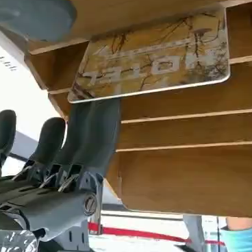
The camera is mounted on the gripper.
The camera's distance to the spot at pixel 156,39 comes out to 4.6 inches.
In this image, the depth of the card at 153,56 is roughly 4.3 inches.
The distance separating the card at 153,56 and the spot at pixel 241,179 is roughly 5.1 inches.
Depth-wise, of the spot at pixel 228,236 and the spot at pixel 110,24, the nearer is the spot at pixel 110,24.
